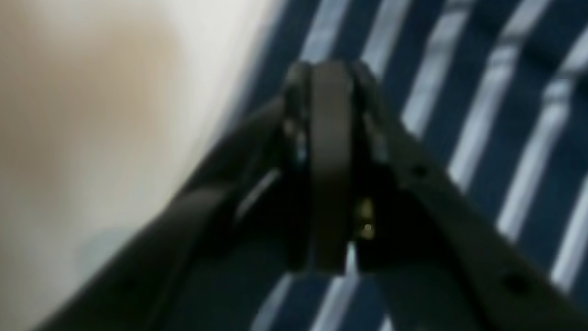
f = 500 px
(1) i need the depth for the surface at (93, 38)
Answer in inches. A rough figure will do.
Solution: 10
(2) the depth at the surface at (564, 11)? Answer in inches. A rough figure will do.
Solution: 9
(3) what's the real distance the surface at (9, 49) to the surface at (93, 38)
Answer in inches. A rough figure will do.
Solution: 2
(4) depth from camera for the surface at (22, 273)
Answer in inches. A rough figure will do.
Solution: 10
